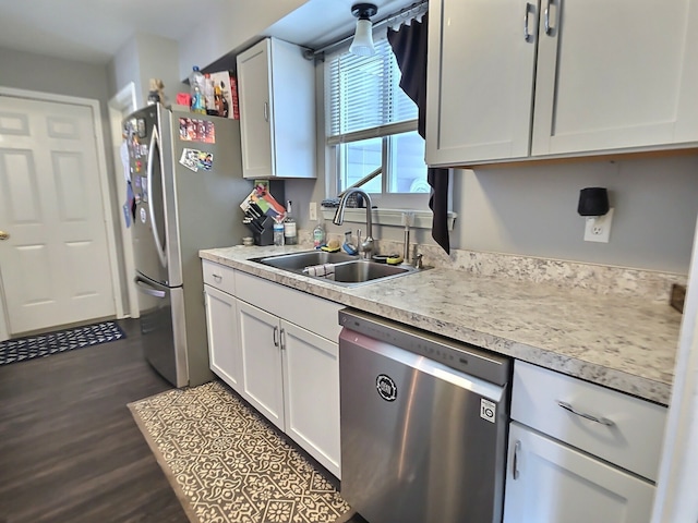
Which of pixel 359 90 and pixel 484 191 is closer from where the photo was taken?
pixel 484 191

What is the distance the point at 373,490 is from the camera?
50.6 inches

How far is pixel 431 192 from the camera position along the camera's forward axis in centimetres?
170

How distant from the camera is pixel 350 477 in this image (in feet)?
4.52

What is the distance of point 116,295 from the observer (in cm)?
374

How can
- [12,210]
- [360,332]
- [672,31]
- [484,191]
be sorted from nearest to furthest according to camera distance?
[672,31] < [360,332] < [484,191] < [12,210]

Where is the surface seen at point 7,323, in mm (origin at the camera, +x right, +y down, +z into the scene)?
(-2952, 532, 3230)

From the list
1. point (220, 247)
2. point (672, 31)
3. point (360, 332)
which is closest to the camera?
point (672, 31)

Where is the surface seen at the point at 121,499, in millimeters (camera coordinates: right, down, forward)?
(-925, 969, 1521)

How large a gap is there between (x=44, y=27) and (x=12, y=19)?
0.56ft

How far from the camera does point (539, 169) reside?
4.48 ft

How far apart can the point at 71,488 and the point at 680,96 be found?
8.03ft

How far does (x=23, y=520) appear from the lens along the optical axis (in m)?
1.43

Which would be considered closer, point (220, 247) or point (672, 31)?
point (672, 31)

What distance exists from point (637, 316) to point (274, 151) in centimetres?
186

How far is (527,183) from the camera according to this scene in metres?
1.41

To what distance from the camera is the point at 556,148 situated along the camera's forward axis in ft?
3.42

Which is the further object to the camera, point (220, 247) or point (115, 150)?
point (115, 150)

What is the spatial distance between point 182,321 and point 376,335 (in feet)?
5.26

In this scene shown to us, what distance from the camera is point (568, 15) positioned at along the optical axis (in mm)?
985

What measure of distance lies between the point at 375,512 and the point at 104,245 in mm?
3559

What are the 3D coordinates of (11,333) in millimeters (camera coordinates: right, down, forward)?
(-2955, 635, 3275)

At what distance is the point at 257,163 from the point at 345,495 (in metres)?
1.82
